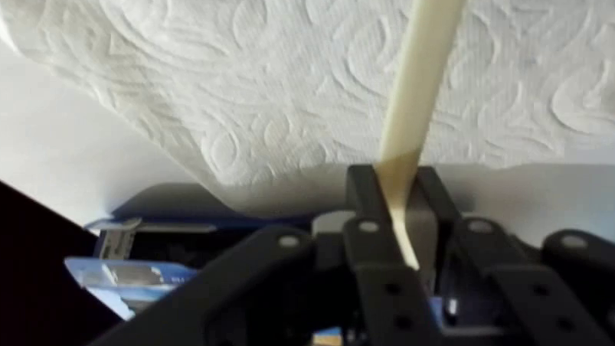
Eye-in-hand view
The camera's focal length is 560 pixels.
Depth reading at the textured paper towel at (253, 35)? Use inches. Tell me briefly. Around 7.0 inches.
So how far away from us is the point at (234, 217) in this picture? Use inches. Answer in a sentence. It's about 11.3 inches away.
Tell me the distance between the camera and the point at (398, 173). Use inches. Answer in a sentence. I'd estimate 6.5 inches.
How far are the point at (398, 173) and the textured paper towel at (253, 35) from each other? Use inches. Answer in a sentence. They're about 2.5 inches apart.
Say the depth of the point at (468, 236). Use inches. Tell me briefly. Somewhere near 5.0 inches.
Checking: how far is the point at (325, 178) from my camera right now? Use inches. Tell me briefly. Around 9.9 inches.
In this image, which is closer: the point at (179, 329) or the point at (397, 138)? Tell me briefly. Closer: the point at (179, 329)
